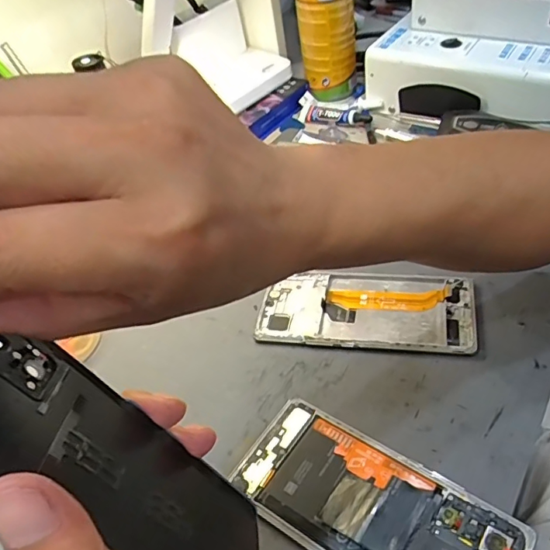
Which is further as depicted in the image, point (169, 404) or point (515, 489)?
point (515, 489)

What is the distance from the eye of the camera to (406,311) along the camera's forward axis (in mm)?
361

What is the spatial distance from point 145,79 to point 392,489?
0.23 metres

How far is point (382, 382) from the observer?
1.073ft

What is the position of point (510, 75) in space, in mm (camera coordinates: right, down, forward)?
(233, -197, 479)

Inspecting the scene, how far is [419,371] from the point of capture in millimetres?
326

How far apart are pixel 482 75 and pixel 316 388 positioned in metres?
0.37

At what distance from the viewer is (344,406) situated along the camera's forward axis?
0.32 m

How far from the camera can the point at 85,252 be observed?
0.12 metres

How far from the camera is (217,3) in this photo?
0.61 metres

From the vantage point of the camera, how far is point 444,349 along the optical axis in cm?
33.1

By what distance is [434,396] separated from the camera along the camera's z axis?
312mm

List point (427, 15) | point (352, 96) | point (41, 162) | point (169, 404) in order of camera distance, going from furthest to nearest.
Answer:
point (352, 96), point (427, 15), point (169, 404), point (41, 162)

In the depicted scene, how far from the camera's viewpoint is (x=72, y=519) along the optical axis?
0.395ft

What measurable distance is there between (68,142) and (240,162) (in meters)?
0.05

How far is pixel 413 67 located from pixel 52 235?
489 mm

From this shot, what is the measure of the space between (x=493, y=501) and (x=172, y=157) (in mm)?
247

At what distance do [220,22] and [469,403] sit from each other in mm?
539

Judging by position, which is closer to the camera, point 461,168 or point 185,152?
point 185,152

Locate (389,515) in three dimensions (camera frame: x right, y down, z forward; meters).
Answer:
(0.061, 0.129, 0.254)

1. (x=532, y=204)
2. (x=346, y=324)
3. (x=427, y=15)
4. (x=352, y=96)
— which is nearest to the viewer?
(x=532, y=204)

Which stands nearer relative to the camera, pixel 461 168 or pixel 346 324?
pixel 461 168

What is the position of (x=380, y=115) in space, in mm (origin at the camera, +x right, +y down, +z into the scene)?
(125, -186, 581)
